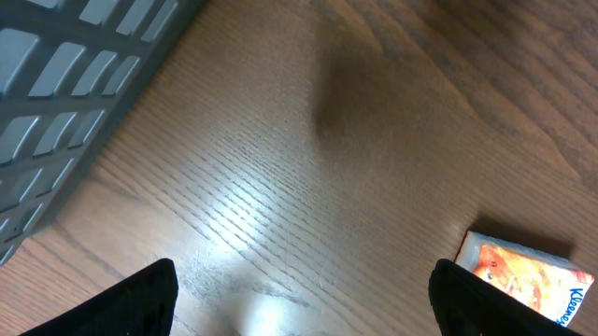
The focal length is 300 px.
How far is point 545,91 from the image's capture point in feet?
0.650

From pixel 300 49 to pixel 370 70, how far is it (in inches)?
1.92

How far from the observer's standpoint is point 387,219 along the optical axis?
22.0cm

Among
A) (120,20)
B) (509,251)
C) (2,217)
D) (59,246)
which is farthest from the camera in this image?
(59,246)

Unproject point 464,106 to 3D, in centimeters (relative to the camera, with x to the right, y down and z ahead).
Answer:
(11.0, -4.2, 20.3)

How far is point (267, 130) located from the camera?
213mm

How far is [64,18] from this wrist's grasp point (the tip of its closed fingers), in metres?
0.115

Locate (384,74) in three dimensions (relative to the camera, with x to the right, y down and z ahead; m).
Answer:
(0.056, -0.063, 0.202)

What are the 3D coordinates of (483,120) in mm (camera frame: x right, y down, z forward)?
(123, -32, 204)

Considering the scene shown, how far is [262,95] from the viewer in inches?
8.24

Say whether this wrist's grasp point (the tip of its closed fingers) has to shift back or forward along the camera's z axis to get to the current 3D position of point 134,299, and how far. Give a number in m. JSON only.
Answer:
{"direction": "back", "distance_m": 0.021}

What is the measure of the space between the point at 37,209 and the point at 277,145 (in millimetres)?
154

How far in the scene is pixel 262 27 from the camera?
7.93 inches

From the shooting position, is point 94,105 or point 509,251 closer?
point 94,105

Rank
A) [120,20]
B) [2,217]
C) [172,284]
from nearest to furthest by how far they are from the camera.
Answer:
[172,284] → [120,20] → [2,217]

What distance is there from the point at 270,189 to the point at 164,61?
4.56 inches

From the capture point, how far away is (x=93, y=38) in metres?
0.119

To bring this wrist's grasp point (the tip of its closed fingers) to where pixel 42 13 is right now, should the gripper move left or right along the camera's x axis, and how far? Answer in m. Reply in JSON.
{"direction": "left", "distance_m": 0.078}

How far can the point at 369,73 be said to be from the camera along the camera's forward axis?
203mm

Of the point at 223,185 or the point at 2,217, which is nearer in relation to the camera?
the point at 2,217

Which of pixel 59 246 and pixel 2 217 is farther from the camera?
pixel 59 246

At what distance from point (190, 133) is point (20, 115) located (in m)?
0.106

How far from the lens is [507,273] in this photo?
19.1cm

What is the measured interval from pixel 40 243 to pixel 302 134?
0.744 feet

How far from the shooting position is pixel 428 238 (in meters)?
0.220

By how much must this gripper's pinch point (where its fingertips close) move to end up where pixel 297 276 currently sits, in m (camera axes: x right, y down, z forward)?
(-0.002, 0.049, 0.137)

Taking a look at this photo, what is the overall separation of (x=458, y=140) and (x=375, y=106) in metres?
0.062
